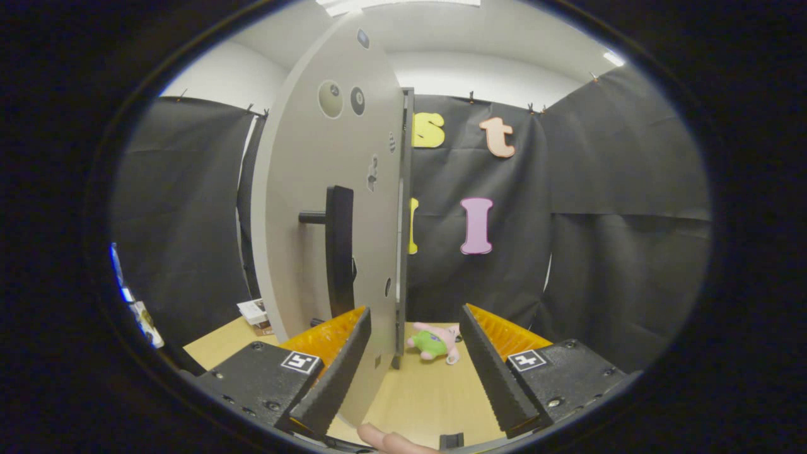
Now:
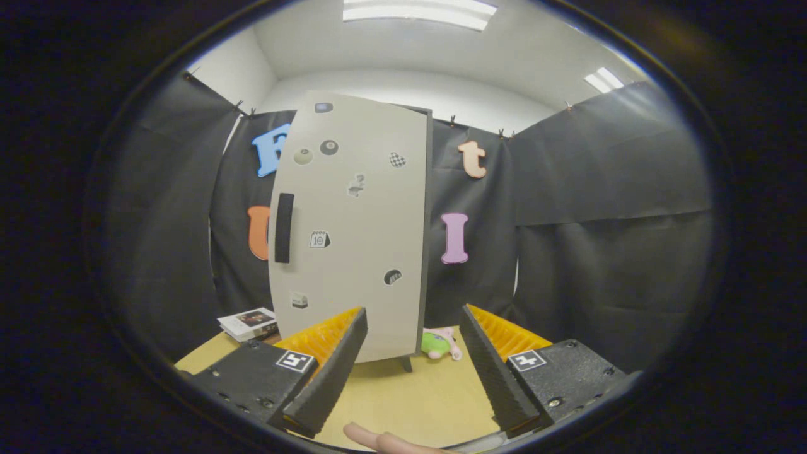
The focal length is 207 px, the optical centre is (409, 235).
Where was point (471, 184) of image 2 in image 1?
[497, 165]
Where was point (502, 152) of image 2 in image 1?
[534, 128]
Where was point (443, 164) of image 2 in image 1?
[464, 144]
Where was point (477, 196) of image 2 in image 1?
[504, 178]
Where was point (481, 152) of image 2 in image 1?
[508, 129]
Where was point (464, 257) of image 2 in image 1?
[487, 247]
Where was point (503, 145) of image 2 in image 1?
[534, 121]
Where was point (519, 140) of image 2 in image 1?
[551, 115]
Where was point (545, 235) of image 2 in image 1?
[582, 224]
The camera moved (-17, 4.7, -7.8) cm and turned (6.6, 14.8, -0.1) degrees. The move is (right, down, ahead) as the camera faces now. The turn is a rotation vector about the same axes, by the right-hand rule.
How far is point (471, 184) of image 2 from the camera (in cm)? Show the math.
In image 1: (497, 165)
Lens distortion: too large to triangulate
Depth ~ 114.0 cm
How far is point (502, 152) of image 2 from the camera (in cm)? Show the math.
In image 1: (534, 128)
Lens distortion: too large to triangulate
Depth ~ 121.4 cm
